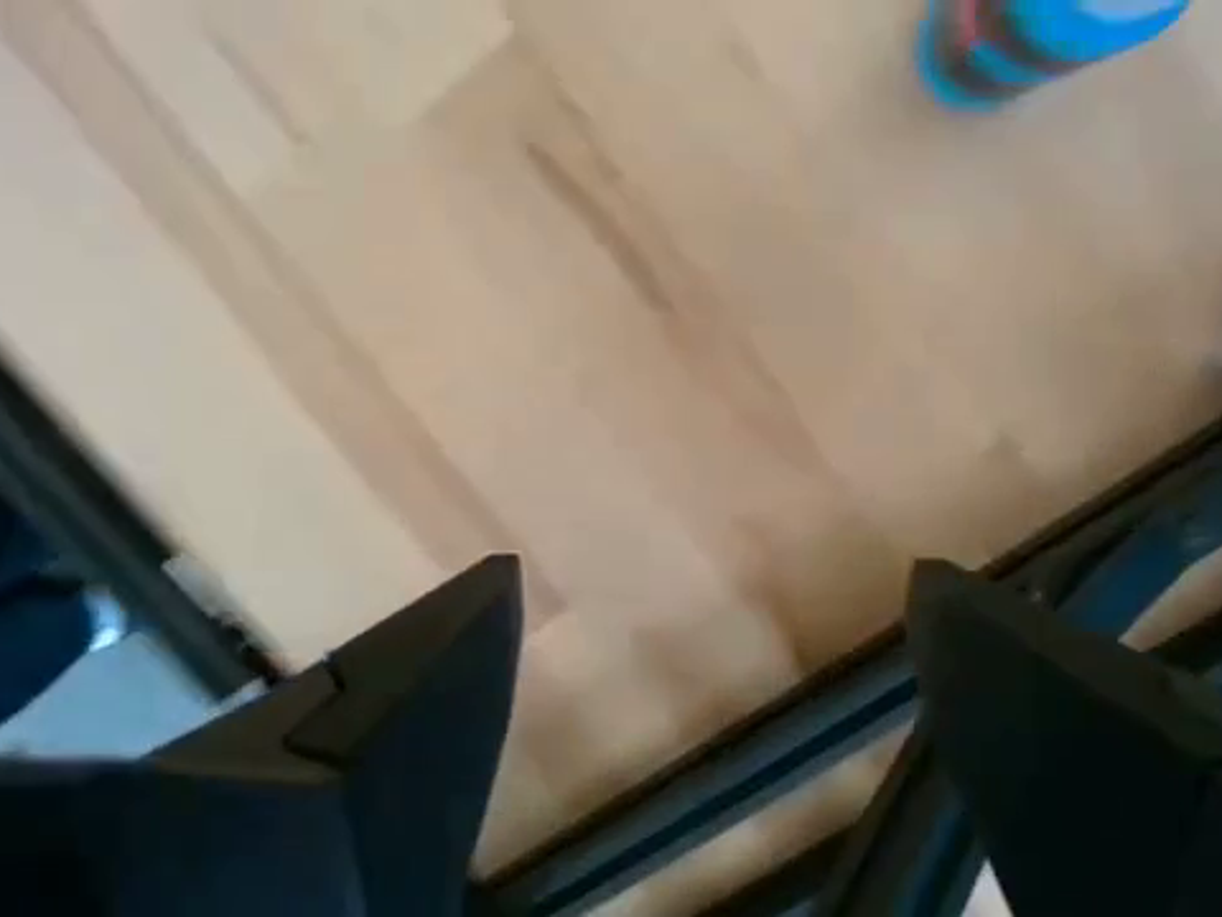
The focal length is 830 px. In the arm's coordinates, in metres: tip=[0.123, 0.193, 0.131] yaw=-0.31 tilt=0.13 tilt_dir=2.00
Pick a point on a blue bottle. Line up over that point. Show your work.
Blue bottle: pixel (996, 47)
Going straight down, the gripper lands at: (723, 391)
Gap right in the image ≈ 0.056 m
Gap up in the image ≈ 0.085 m
Image right, in the arm's axes = (cos(yaw), sin(yaw)) = (cos(-0.31), sin(-0.31)) = (0.952, -0.305)
Image up, in the arm's axes = (-sin(yaw), cos(yaw)) = (0.305, 0.952)
Move = gap right · image right + gap up · image up = 0.056 · (0.952, -0.305) + 0.085 · (0.305, 0.952) = (0.079, 0.064) m
Target = tip + move = (0.123, 0.193) + (0.079, 0.064) = (0.202, 0.257) m
Length of the move = √(0.079² + 0.064²) = 0.102 m
Lined up before the move (within 0.02 m)? 0.102 ≥ 0.02, so no
